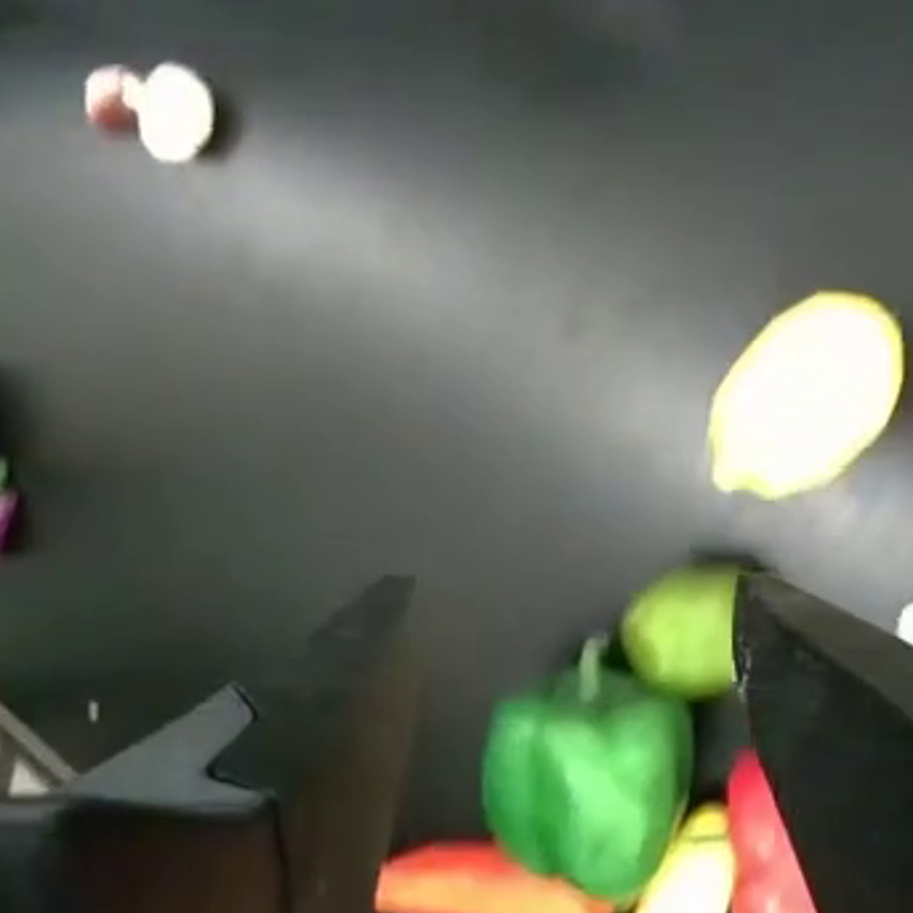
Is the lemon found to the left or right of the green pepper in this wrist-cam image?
right
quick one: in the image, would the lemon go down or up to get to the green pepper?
down
